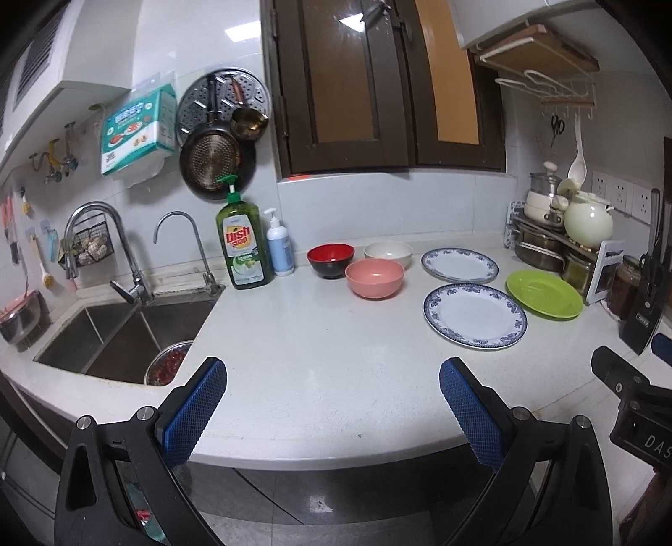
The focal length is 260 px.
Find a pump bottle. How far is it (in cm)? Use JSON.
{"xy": [280, 248], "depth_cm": 65.5}
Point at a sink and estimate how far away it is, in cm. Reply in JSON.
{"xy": [122, 336], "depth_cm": 56.0}
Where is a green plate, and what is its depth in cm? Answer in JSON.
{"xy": [544, 294], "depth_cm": 46.5}
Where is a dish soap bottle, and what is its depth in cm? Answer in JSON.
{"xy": [242, 248], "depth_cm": 59.6}
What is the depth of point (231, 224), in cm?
56.5
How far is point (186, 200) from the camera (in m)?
0.638
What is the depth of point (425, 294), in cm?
54.0
